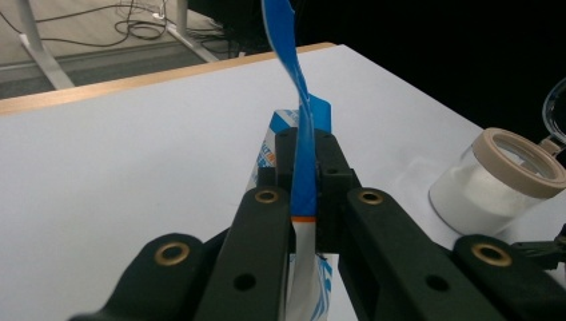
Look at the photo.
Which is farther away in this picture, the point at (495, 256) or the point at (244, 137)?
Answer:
the point at (244, 137)
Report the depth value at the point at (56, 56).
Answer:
139.2 cm
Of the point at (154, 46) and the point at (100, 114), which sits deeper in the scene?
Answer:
the point at (154, 46)
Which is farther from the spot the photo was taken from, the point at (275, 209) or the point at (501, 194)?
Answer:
the point at (501, 194)
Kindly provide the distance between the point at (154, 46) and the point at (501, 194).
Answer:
188.9 cm
